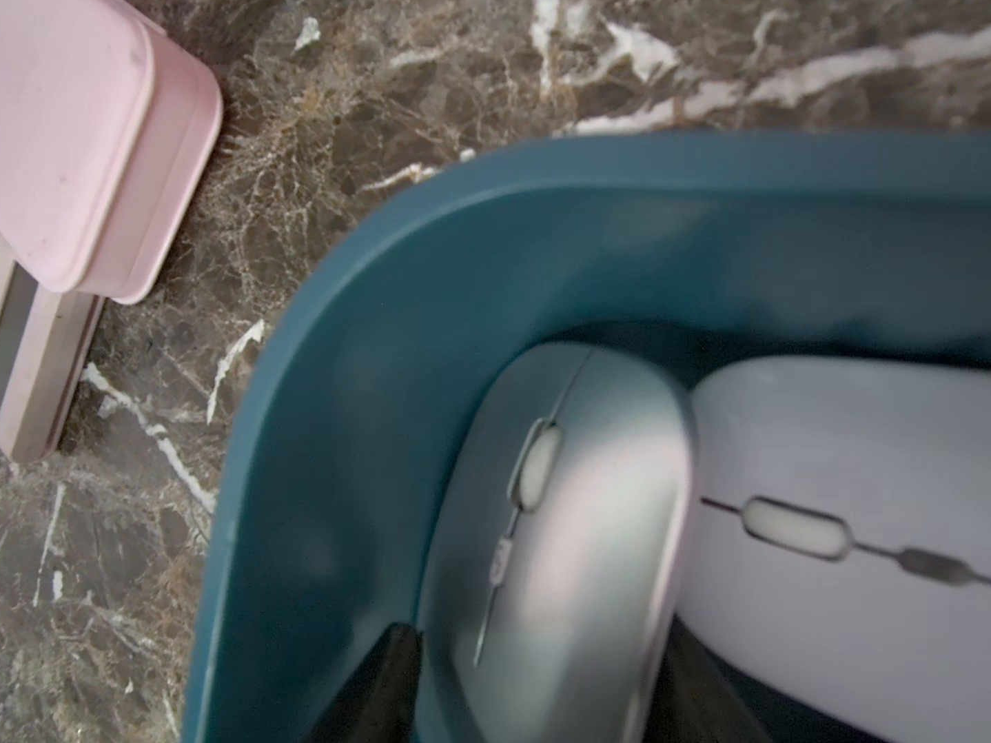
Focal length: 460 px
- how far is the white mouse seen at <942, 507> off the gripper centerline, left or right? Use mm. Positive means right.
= +60
